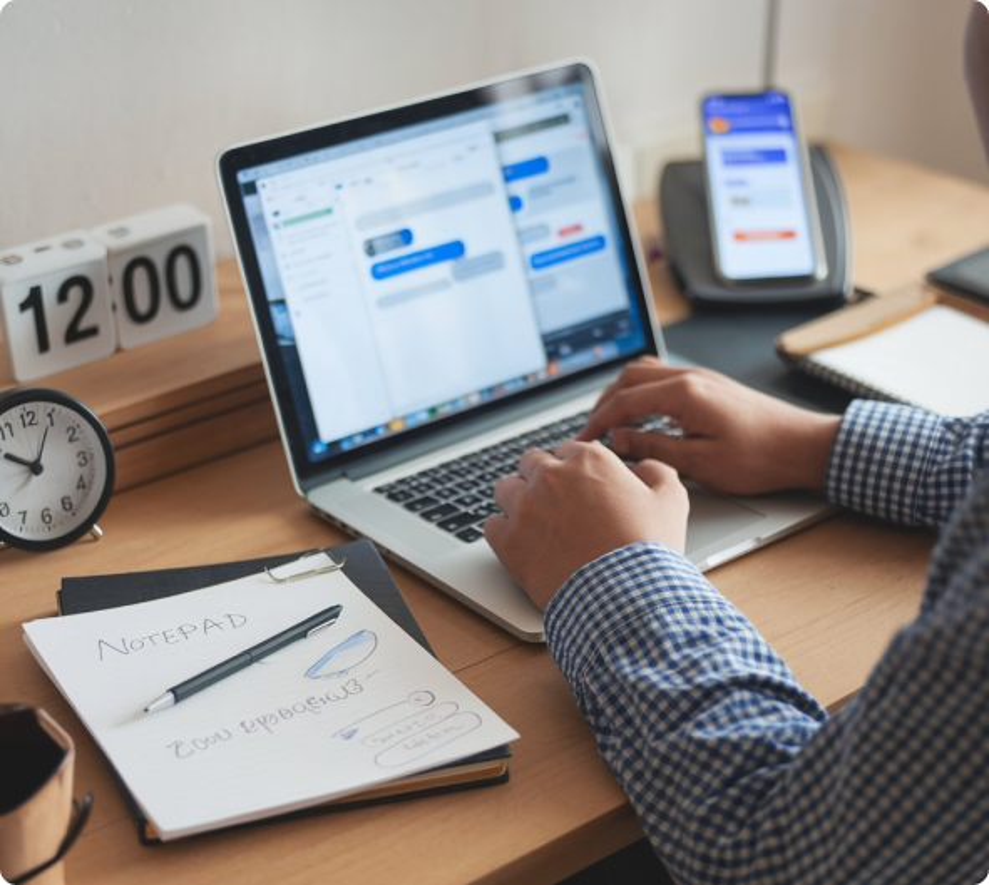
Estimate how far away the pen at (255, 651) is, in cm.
81.8
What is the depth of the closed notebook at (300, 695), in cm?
91.7
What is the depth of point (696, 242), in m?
1.417
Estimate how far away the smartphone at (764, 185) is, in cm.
139.4
